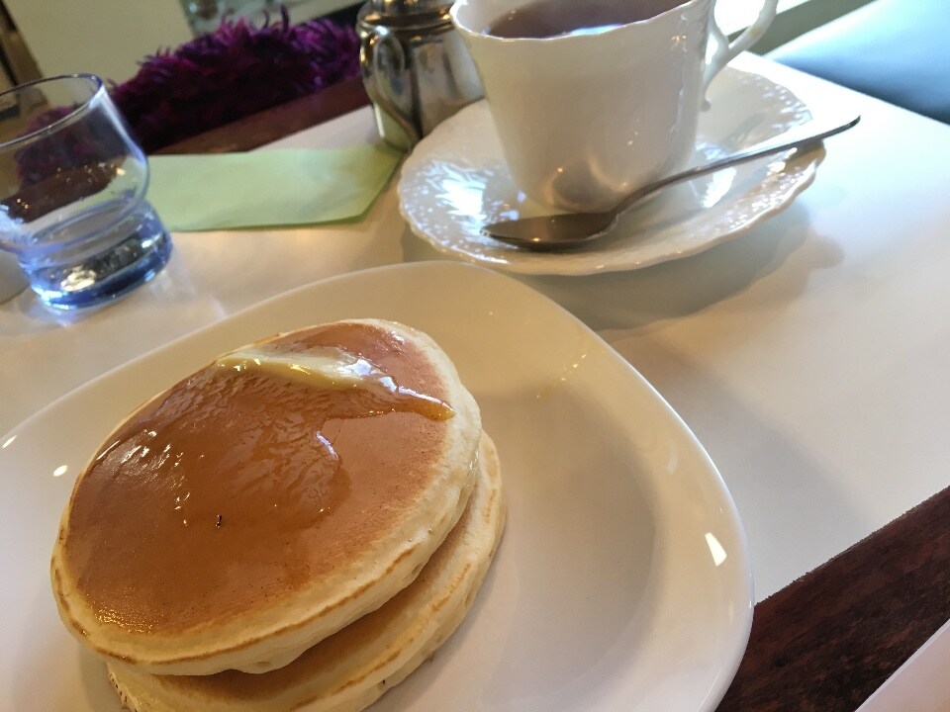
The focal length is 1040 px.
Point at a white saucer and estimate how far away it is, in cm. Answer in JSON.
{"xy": [650, 230], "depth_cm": 33.8}
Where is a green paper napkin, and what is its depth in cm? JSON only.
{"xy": [267, 186], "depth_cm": 44.1}
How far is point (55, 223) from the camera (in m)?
0.408
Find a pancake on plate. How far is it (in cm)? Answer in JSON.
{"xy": [268, 500], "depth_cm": 25.3}
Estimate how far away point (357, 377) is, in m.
0.276
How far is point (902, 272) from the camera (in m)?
0.318
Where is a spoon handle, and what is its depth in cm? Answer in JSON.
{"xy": [749, 154], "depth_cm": 33.8}
